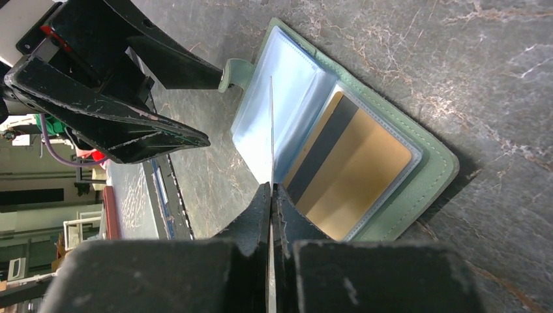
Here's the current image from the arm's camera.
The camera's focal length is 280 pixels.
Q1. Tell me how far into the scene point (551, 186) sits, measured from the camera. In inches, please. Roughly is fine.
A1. 3 in

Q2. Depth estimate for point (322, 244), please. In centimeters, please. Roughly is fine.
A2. 3 cm

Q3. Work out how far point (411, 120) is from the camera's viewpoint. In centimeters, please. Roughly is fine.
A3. 12 cm

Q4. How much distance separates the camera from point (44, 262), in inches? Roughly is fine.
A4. 164 in

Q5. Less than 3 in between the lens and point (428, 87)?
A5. no

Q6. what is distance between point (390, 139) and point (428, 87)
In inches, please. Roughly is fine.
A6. 1 in

